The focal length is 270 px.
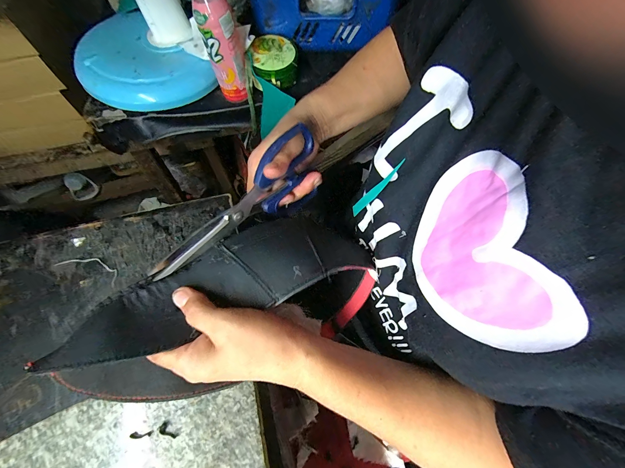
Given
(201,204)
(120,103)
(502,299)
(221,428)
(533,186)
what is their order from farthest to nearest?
(120,103), (201,204), (221,428), (502,299), (533,186)

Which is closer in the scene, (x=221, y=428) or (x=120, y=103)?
(x=221, y=428)

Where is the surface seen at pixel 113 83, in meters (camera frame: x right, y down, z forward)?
(-0.365, -0.277, 0.496)

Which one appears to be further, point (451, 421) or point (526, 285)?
point (451, 421)

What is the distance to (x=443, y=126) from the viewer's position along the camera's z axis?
0.19 m

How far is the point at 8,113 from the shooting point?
618 millimetres

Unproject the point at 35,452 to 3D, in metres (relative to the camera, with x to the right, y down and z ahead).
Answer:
(-0.229, 0.181, 0.223)

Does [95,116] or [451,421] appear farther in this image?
[95,116]

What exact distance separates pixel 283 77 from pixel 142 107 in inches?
10.98

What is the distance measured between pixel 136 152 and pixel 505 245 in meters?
0.71

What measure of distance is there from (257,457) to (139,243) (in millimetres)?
253

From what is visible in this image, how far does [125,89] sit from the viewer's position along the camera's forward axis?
500 millimetres

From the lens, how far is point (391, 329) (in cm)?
28.3

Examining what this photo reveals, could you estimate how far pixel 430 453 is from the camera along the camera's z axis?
0.21 meters

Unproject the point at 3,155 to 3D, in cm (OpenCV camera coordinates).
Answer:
(-81.6, -20.7, 71.2)

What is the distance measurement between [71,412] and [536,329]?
360 mm

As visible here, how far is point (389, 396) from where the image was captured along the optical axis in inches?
8.46

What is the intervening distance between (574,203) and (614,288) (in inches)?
1.59

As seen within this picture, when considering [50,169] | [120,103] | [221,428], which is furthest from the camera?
[50,169]

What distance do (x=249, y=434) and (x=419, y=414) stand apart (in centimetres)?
14.3

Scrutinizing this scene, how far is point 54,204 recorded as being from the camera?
3.035 ft

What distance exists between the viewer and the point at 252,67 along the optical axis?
1.646ft

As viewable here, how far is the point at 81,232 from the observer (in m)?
0.32
